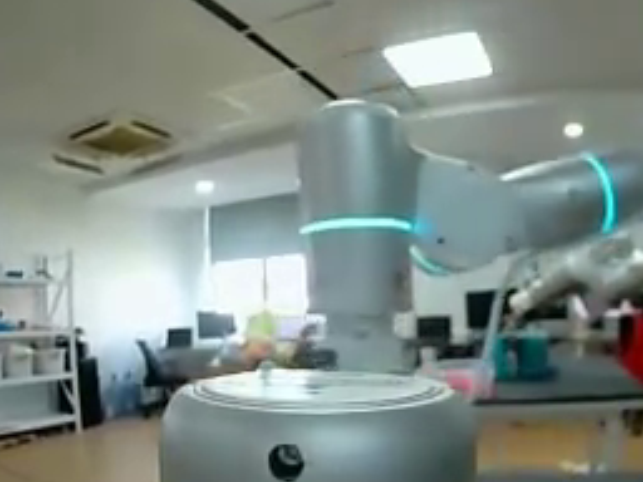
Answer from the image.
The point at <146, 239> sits 6.09 m from the camera.
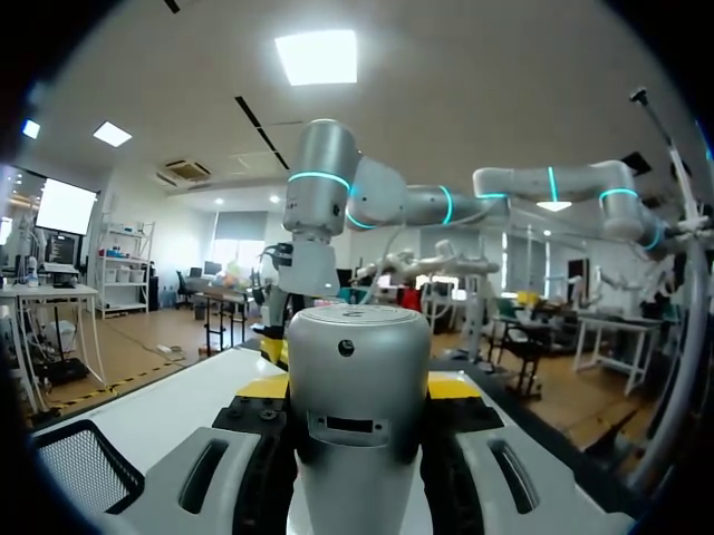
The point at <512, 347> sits 2.05 m from the camera.
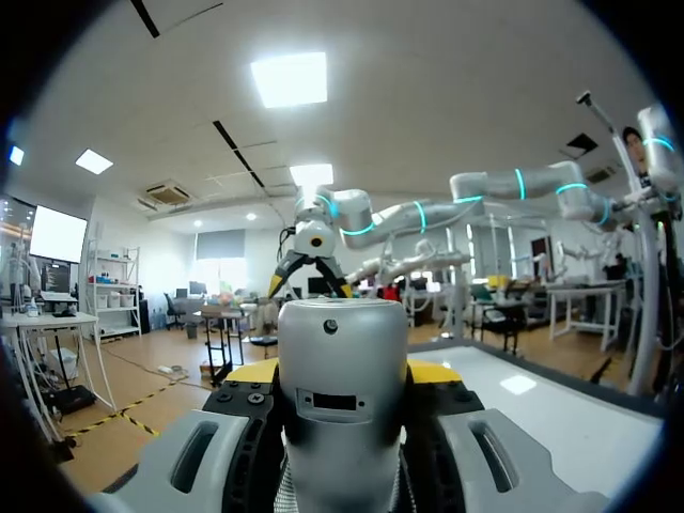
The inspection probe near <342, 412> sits 0.07 m from the camera.
